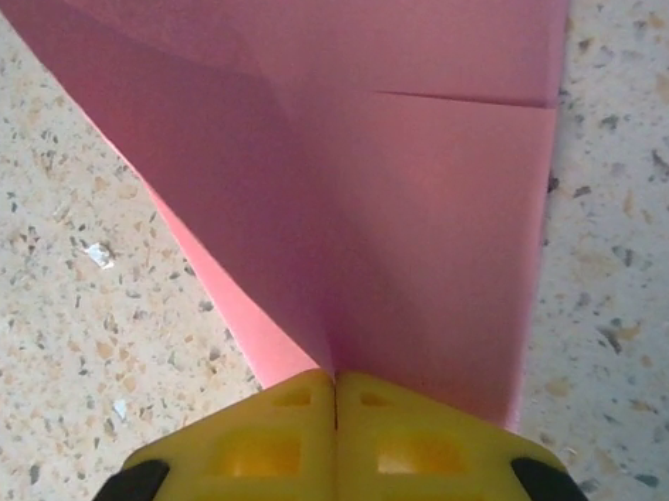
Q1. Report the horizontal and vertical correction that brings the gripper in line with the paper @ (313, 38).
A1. 0.4 cm to the left, 5.3 cm up.

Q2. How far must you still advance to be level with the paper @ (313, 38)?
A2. About 3.4 cm.

